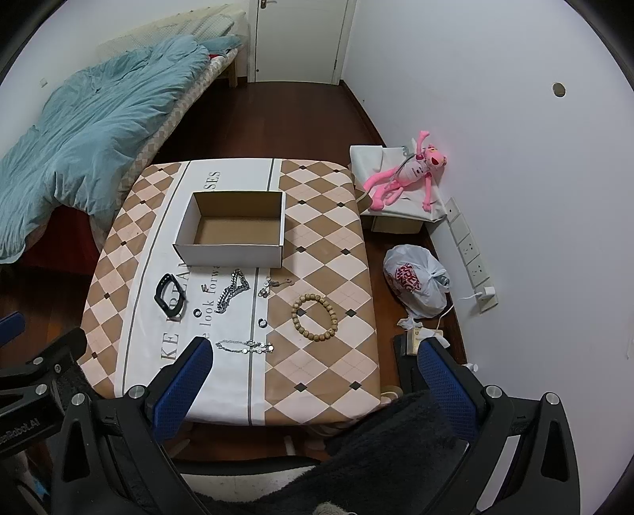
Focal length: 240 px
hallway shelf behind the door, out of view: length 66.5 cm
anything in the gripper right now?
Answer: No, the gripper is open and isn't holding anything.
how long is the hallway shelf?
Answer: The hallway shelf is 66.5 cm long.
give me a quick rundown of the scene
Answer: It's a bedroom with a cloth-covered table in the middle, holding an open box and some small jewelry-like items. There's a bed with rumpled bedding on the left and a door at the back. Along the right wall are a stuffed toy, a tied plastic bag and some outlets.
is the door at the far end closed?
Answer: Yes, the door is closed.
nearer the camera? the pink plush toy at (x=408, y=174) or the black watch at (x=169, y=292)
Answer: the black watch
